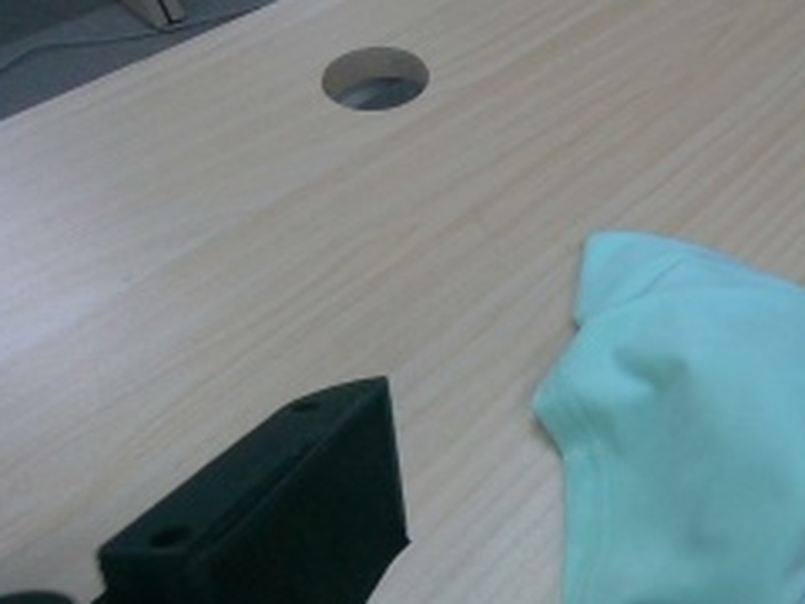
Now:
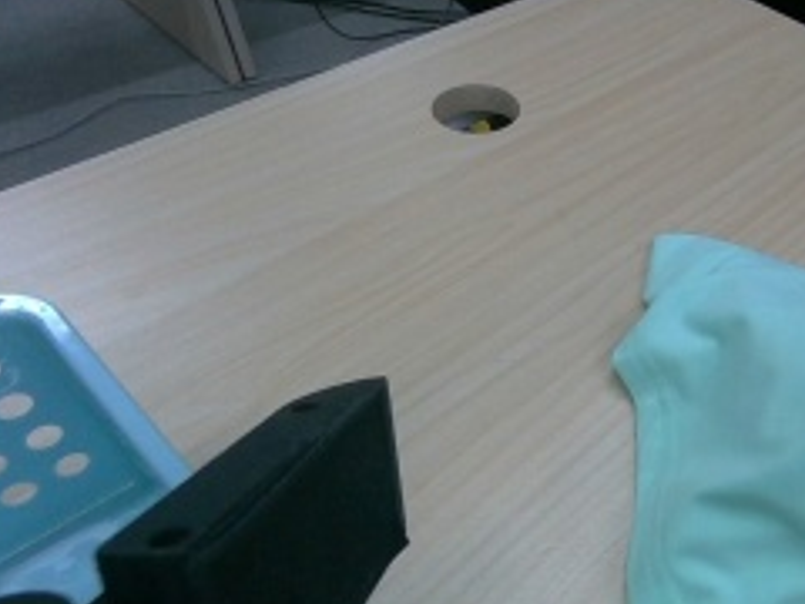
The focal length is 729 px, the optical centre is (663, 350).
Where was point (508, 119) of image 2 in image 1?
[418, 87]
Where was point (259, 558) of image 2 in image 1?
on the gripper
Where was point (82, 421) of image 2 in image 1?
out of view
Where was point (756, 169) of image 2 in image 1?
[709, 139]
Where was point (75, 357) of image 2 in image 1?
out of view
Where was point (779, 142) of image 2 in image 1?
[737, 103]
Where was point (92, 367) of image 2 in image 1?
out of view
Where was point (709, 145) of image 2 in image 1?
[654, 112]
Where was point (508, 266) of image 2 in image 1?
[410, 283]
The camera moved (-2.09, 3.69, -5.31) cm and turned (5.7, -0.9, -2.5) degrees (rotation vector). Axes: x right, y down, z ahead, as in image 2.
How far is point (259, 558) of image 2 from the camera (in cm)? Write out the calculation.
Match in image 1: it moves with the camera, so can't triangulate
Estimated depth: about 6.5 cm
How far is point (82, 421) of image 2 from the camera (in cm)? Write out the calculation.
Match in image 1: out of view, so can't triangulate
Estimated depth: about 22.2 cm
